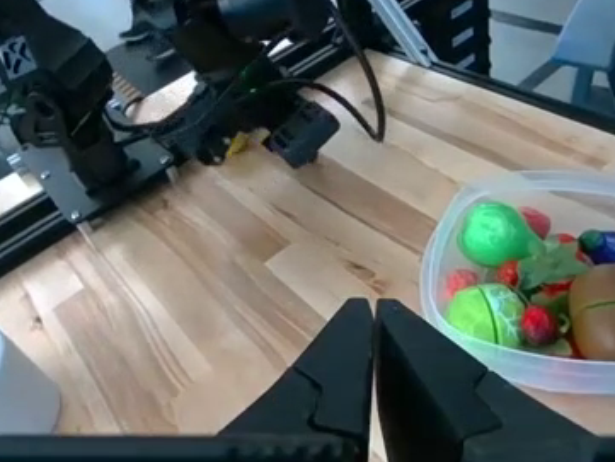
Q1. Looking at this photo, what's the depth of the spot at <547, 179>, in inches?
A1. 17.9 inches

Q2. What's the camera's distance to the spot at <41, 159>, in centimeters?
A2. 68.0 centimeters

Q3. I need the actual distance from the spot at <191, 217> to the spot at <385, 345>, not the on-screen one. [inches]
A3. 20.0 inches

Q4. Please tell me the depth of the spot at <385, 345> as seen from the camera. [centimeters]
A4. 8.7 centimeters

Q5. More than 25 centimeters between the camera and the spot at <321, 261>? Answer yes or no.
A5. yes

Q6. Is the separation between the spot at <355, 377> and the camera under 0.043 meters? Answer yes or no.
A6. no

